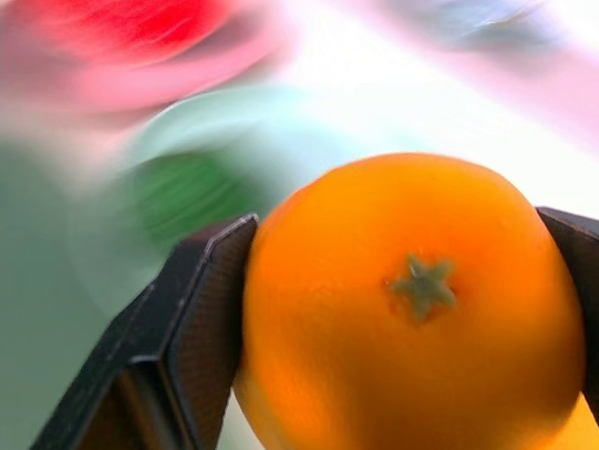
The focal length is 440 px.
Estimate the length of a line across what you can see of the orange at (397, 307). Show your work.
Real size ≈ 6.0 cm
Opposite edges: (244, 307), (579, 307)
Size in pixels = 579 − 244 = 335 px
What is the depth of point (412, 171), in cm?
8.7
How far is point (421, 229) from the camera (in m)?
0.08
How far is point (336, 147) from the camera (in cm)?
30.3
